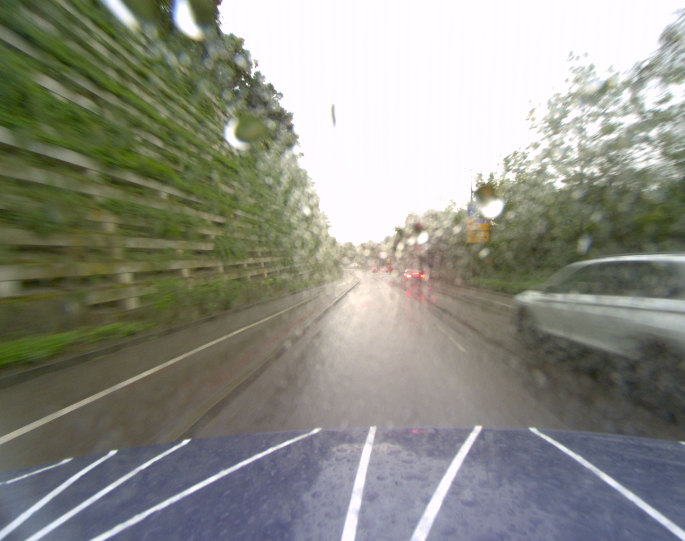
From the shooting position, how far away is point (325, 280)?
97.8 ft

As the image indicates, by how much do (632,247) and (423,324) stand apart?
7.36 metres

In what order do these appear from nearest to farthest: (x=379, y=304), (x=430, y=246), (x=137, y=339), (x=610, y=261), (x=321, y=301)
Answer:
(x=137, y=339) < (x=610, y=261) < (x=379, y=304) < (x=321, y=301) < (x=430, y=246)

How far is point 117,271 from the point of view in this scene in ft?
25.0

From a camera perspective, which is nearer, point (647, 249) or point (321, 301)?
point (647, 249)

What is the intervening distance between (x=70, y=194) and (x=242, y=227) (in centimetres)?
872

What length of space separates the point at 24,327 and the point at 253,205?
46.3ft

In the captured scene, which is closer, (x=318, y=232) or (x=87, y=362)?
(x=87, y=362)

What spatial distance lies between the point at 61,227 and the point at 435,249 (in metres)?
28.8

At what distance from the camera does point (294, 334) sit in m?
7.60

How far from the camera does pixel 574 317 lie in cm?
387

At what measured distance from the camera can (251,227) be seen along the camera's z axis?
16.7m

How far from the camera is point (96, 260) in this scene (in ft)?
24.3

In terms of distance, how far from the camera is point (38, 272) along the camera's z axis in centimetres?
593

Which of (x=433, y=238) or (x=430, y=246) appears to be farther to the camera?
(x=430, y=246)

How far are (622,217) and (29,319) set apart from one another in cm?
1451

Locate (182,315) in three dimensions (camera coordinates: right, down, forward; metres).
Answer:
(-3.91, 1.12, 8.23)

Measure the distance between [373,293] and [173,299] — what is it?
1319 centimetres

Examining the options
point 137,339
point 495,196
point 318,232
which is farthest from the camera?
point 318,232

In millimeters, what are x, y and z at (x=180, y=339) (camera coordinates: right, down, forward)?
(-3461, 1509, 7218)

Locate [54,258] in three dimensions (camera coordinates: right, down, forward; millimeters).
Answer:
(-5343, -225, 6482)

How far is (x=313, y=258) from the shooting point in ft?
96.0

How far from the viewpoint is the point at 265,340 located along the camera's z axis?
705 centimetres
